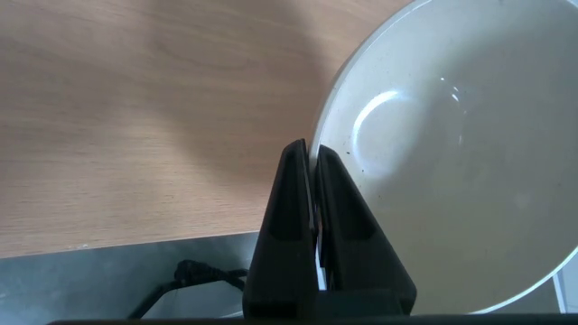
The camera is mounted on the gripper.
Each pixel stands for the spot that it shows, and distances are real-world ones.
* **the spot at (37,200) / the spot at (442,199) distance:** 21 cm.
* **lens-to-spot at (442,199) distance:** 17 cm.
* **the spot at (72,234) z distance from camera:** 14 cm.
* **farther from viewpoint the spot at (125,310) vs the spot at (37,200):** The spot at (125,310).
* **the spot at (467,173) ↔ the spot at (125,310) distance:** 95 cm.
